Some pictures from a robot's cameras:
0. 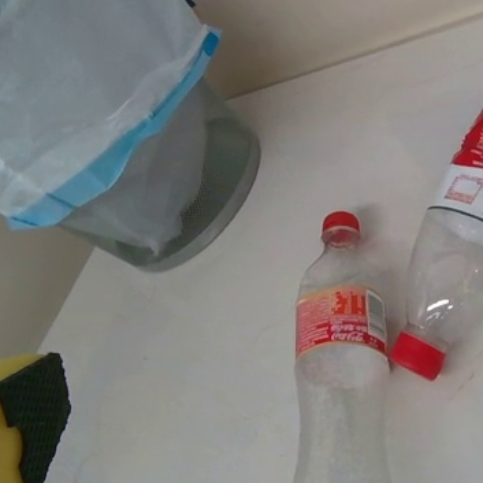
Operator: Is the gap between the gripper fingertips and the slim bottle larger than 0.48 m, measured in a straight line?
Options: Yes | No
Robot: No
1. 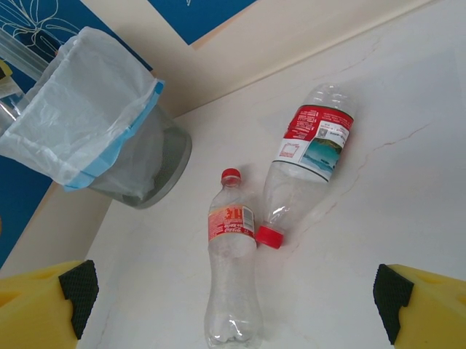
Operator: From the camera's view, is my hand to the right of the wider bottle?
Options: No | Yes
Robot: No
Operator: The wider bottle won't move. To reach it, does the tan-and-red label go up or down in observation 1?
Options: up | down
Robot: up
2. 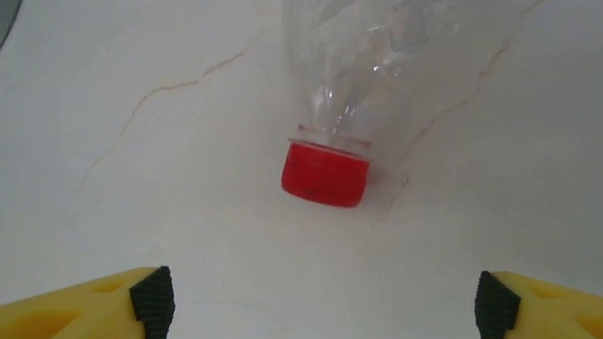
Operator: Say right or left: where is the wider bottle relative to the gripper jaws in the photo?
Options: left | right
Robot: right
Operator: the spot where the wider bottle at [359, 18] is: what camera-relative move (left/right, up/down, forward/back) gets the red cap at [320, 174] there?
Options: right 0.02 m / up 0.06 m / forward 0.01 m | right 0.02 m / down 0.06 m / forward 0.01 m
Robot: right 0.02 m / up 0.06 m / forward 0.01 m
